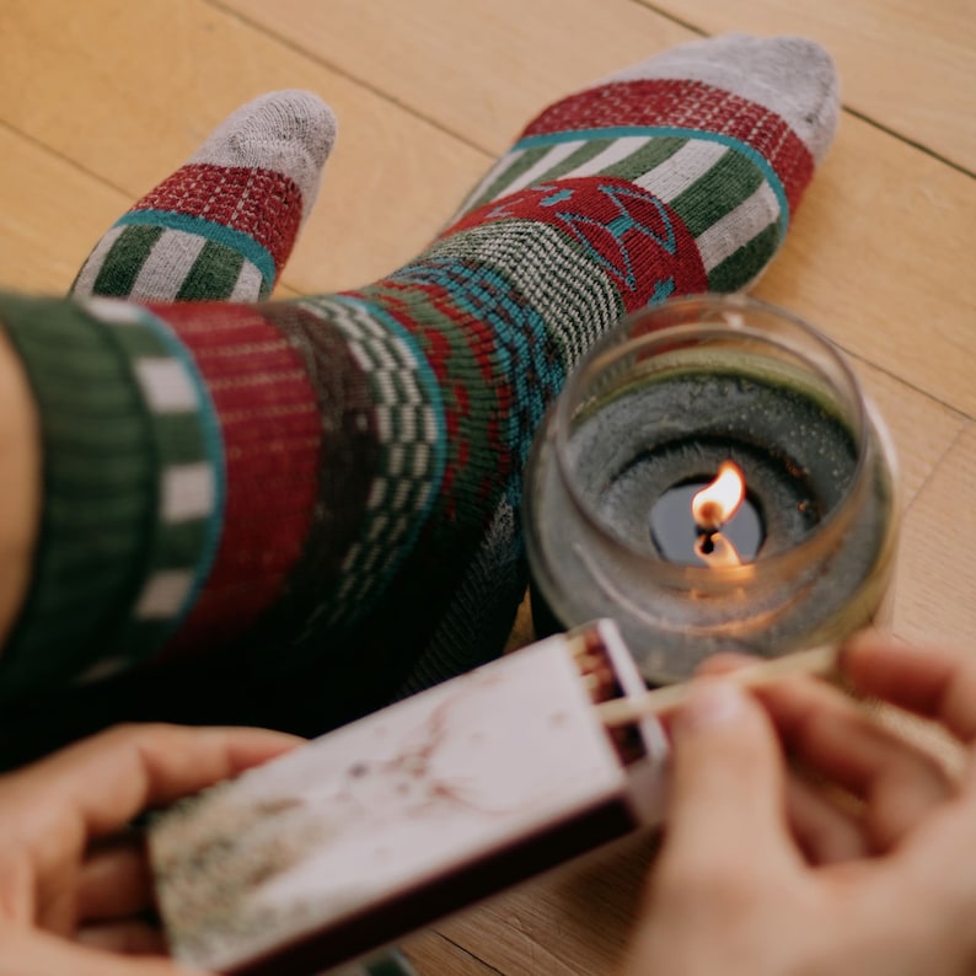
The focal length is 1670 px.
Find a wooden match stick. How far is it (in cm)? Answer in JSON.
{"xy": [741, 679], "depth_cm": 38.2}
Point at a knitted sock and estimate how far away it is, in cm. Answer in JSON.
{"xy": [221, 209], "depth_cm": 63.1}
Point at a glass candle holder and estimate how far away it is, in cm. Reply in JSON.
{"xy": [679, 450], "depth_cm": 46.7}
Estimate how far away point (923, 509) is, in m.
0.588
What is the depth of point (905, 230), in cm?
63.4
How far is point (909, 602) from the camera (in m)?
0.576
